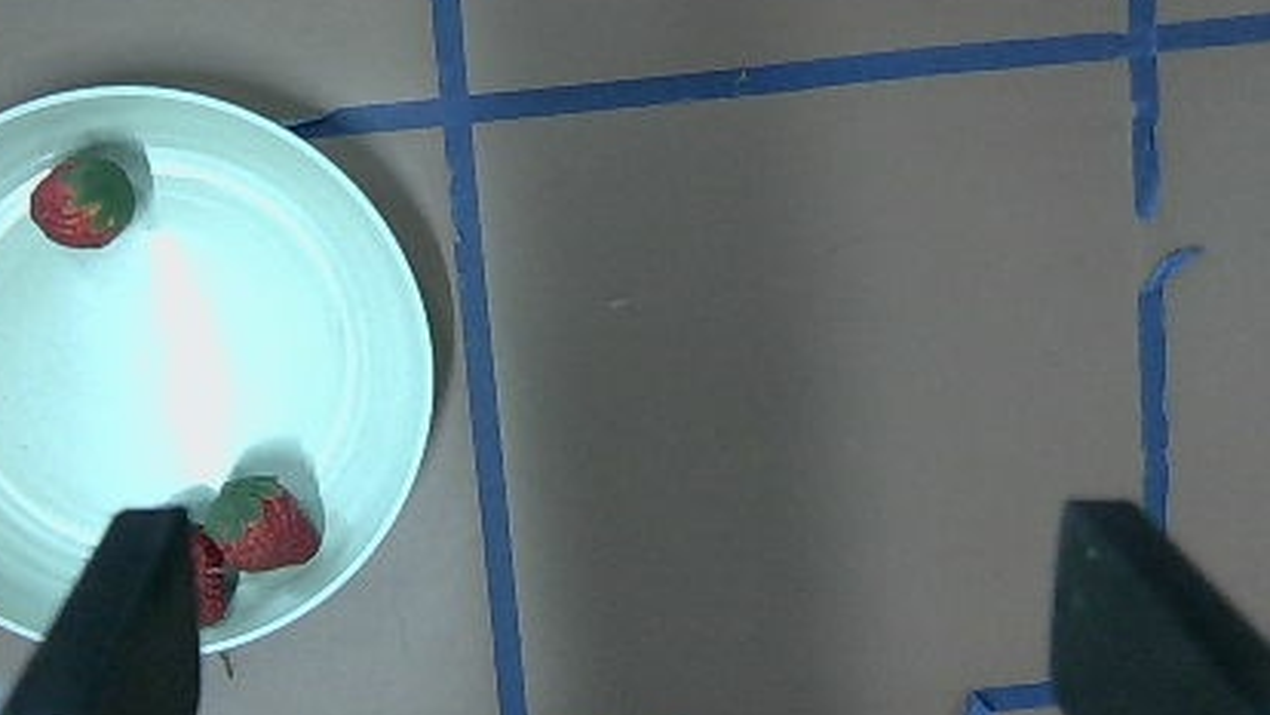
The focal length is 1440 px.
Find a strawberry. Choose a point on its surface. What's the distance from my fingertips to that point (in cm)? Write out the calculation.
Where the fingertips would meet: pixel (621, 542), depth ≈ 15.9 cm
Strawberry: pixel (259, 523), depth ≈ 47.9 cm
Forward = object depth - fingertip depth = 47.9 - 15.9 = 32.0 cm
Right of the fingertips ≈ -9.8 cm
Down from the fingertips ≈ 7.1 cm
Straight-line distance = √(forward² + right² + down²) = √(32.0² + (-9.8)² + 7.1²) = 34.2 cm
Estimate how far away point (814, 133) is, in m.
0.497
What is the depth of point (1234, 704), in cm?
10.8
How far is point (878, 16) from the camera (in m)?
0.491
